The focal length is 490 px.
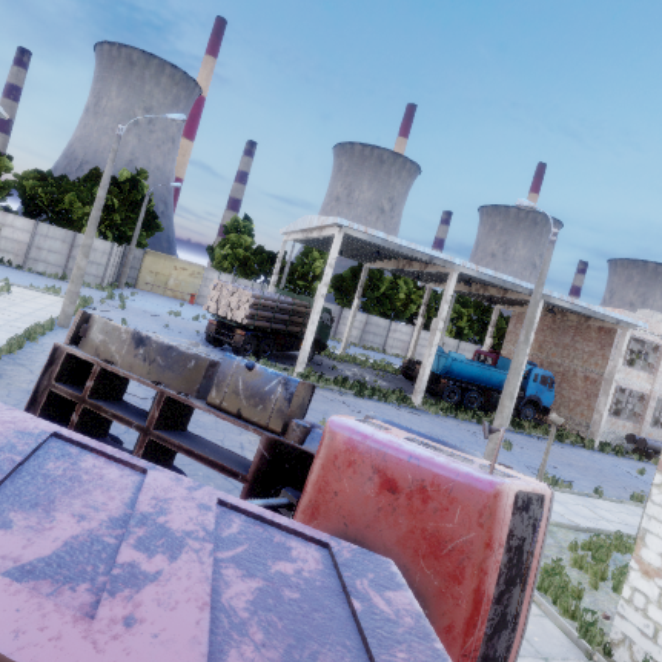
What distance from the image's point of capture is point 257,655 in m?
1.83

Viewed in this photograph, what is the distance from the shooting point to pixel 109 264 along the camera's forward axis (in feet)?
127

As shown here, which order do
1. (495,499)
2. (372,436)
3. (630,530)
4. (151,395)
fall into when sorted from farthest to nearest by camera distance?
(630,530)
(151,395)
(372,436)
(495,499)

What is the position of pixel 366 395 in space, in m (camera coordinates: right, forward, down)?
(1.76, 25.27, 3.16)

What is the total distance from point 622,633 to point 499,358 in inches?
1082

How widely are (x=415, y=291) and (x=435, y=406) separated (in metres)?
33.6

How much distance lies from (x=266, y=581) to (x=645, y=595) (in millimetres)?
8581

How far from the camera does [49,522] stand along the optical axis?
2.19m

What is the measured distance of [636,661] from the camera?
8218 millimetres

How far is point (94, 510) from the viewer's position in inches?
93.9

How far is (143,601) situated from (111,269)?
43.1 meters

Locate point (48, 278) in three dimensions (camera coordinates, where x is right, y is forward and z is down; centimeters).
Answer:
(-2045, 3500, -388)

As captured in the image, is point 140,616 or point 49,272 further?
point 49,272

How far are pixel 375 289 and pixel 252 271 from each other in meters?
14.2

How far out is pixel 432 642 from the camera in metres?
2.14

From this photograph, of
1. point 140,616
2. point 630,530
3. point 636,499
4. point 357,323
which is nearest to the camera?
point 140,616

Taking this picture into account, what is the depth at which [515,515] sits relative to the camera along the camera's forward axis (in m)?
5.26

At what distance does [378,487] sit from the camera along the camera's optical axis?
4.61 metres

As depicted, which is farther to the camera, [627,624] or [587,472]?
[587,472]

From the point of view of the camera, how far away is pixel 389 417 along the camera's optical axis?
73.3 feet

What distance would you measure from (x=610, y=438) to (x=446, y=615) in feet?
114

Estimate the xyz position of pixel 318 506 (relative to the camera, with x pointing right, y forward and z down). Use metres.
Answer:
(-0.12, 4.77, 1.62)

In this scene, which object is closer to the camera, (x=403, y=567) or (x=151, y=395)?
(x=403, y=567)
